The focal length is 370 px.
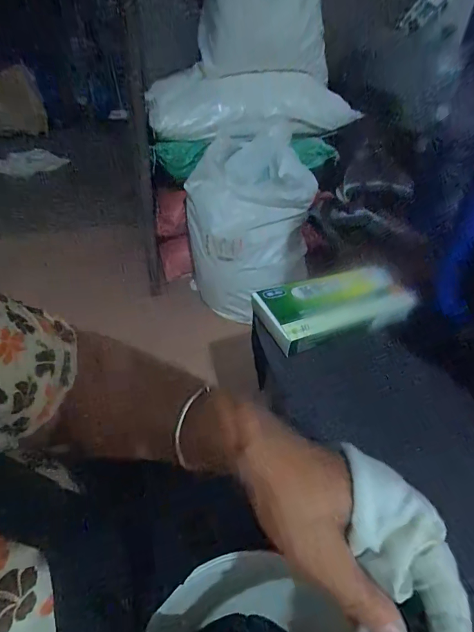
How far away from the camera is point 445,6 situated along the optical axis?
4.152ft

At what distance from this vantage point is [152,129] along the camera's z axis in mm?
1057

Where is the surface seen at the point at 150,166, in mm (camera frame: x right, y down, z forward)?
(-254, -438, 1086)

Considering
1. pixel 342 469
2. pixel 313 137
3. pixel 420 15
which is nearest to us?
pixel 342 469

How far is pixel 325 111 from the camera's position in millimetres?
1213

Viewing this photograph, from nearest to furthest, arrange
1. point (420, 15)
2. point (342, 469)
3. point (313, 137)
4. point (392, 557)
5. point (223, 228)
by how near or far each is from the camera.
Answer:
point (392, 557) → point (342, 469) → point (223, 228) → point (313, 137) → point (420, 15)

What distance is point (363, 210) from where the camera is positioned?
1485 millimetres

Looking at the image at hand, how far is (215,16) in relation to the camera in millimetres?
929

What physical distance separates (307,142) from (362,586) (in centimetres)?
120.9

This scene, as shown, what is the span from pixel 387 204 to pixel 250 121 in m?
0.703

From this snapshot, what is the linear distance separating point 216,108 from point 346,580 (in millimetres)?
1104

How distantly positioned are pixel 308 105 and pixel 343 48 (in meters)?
0.196

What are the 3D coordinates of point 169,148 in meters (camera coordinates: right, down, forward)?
(-0.192, -0.478, 1.060)

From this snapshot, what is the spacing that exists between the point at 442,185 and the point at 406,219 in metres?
0.173

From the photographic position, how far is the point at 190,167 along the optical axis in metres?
1.111

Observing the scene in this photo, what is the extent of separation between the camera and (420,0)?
1.287 metres

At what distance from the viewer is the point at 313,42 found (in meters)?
1.104

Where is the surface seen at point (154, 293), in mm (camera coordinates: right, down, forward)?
(-277, -76, 1240)

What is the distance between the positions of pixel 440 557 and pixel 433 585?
0.52 inches

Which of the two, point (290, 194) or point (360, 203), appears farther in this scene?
point (360, 203)

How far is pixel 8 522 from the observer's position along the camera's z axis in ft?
0.579

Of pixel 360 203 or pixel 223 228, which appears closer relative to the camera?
pixel 223 228

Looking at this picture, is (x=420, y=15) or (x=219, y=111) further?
(x=420, y=15)
